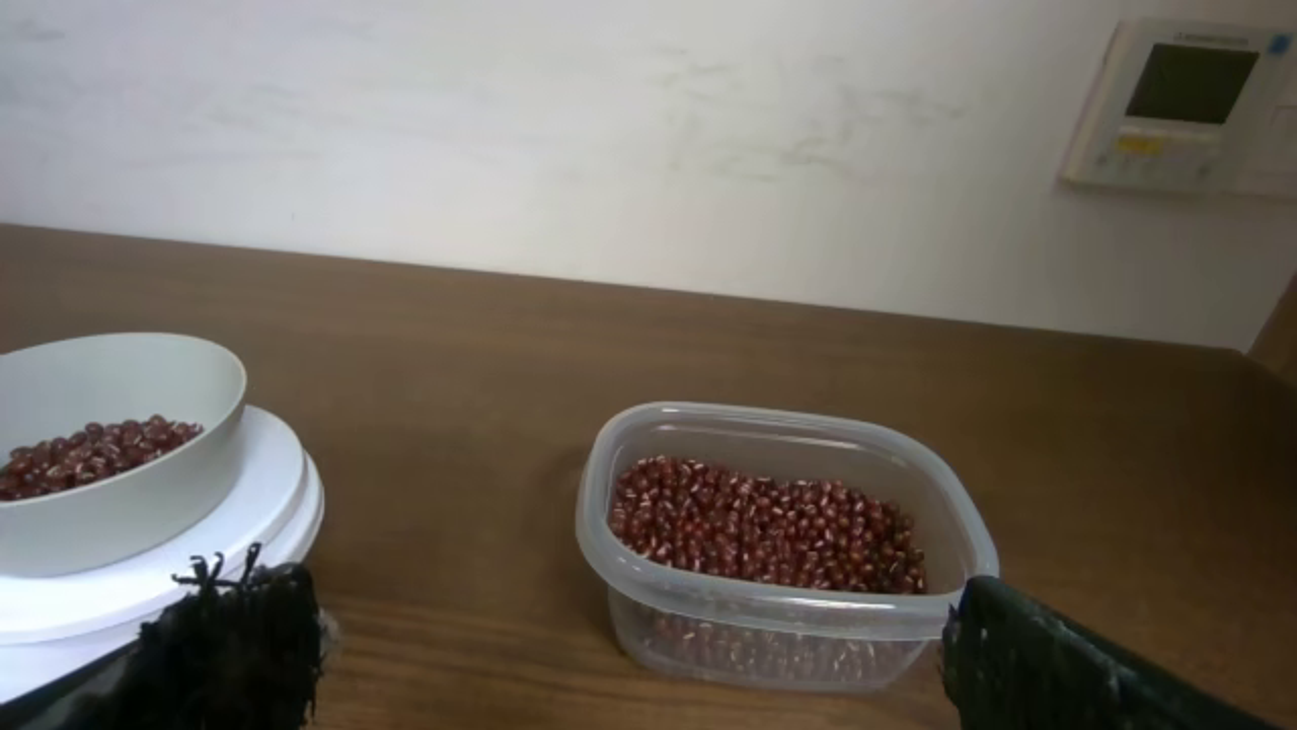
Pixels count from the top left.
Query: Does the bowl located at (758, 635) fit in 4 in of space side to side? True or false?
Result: false
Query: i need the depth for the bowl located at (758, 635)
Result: 9.5 in
